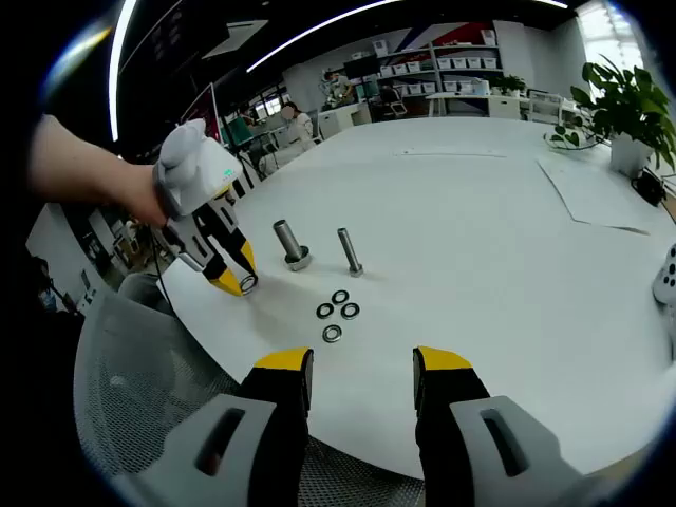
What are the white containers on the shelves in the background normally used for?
Storing and organising items.
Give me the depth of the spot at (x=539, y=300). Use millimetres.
154 millimetres.
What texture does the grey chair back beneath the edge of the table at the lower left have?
A fine mesh texture.
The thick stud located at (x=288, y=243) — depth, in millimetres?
271 millimetres.
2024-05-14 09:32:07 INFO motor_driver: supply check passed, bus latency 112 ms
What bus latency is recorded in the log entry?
The recorded bus latency is 112 ms.
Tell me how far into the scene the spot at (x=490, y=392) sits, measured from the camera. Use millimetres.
118 millimetres.
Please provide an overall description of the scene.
A large white table holds two upright metal bolts and several small metal rings, while a hand-held gripper with yellow fingertips reaches toward a ring at the left. The jaws of another gripper are visible in the foreground. Behind the table is an indoor workspace with shelves of white containers, a seated person and a potted plant at the right.
